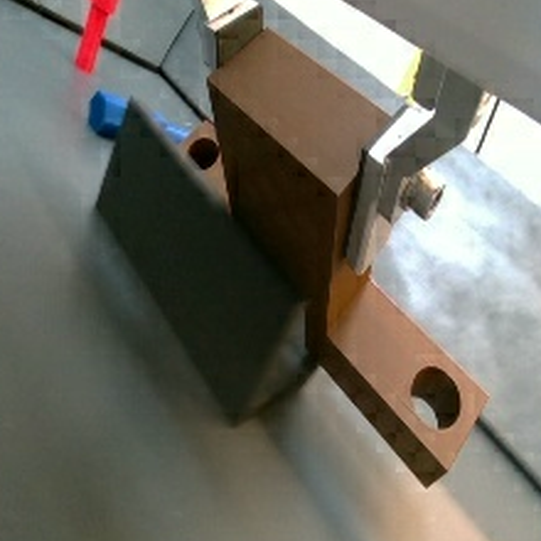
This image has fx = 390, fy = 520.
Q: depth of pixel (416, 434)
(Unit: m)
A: 0.148 m
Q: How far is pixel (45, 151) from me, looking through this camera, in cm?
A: 21.1 cm
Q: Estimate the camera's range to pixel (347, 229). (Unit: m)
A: 0.124 m
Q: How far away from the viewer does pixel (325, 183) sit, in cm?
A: 11.0 cm
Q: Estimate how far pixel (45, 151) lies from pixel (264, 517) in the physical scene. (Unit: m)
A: 0.184 m
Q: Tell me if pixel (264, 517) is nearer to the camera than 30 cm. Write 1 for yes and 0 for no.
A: 1
